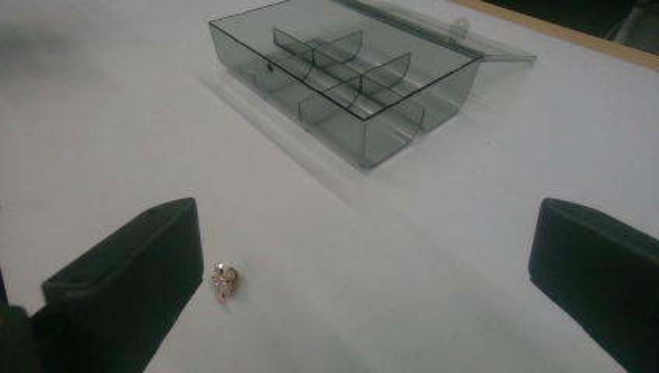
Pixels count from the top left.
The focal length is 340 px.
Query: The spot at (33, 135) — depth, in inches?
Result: 9.5 in.
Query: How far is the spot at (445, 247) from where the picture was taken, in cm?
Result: 18.4 cm.
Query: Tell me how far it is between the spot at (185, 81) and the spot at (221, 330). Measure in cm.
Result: 23.0 cm.
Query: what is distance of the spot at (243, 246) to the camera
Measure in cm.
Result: 18.2 cm.
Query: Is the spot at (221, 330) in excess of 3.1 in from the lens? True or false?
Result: True.
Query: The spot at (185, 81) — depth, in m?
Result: 0.299 m.
